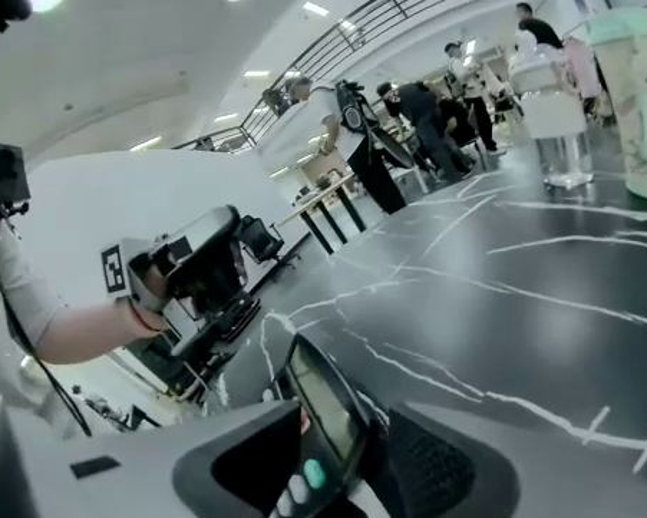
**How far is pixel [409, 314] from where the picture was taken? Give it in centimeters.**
18.6 cm

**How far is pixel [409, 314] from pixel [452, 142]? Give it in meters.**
2.812 m

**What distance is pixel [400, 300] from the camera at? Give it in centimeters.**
21.1 cm

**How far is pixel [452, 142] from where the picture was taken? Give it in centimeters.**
217.9 cm

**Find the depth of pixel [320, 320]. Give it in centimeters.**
26.7 cm

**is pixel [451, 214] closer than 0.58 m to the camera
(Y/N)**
Y

